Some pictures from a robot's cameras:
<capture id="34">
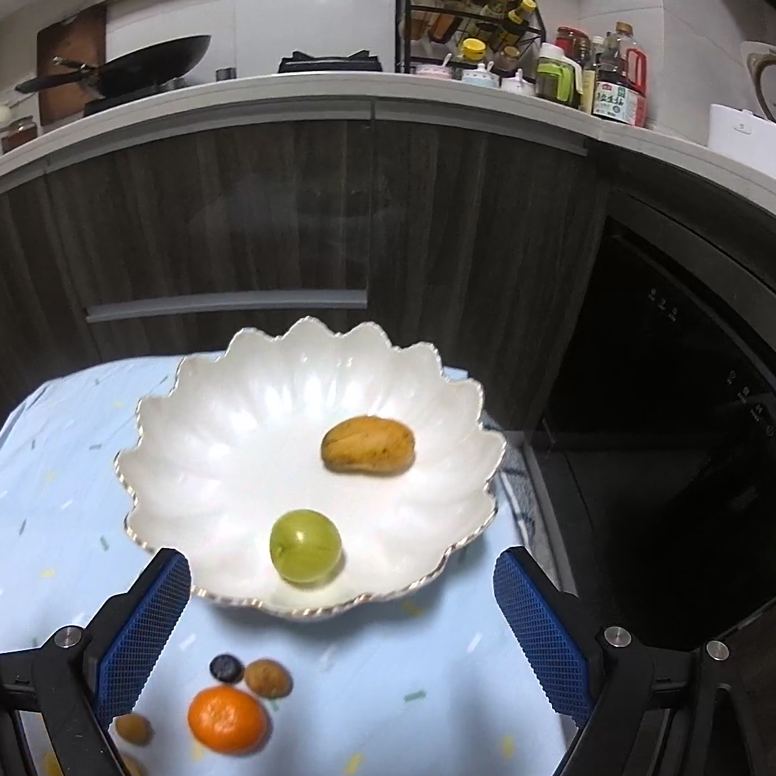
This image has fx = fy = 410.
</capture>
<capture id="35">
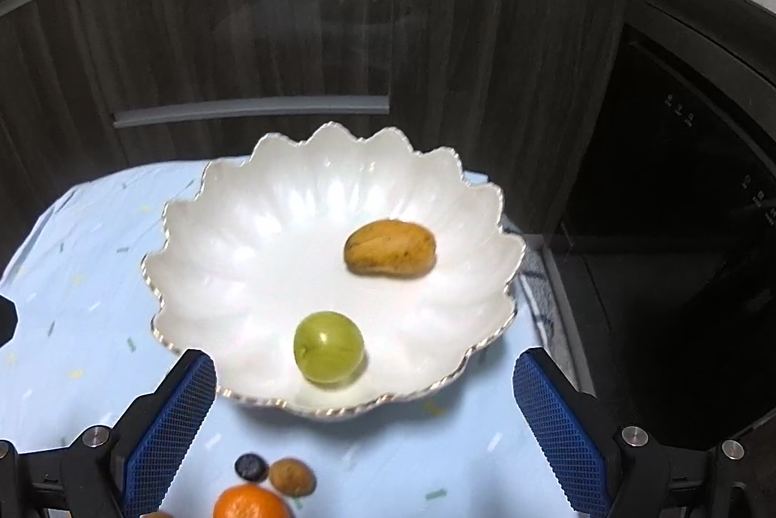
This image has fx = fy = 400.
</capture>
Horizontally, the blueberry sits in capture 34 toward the left.
